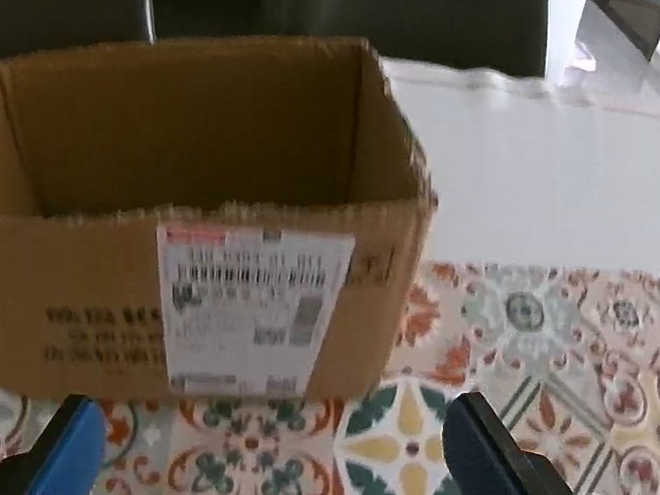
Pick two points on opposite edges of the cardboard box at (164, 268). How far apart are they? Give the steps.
Actual size ≈ 20.7 cm
Edges: (163, 41), (165, 402)
Apparent size = √((165 - 163)² + (402 - 41)²) = 361 px
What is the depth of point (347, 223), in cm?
19.6
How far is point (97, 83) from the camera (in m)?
0.30
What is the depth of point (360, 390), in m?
0.30
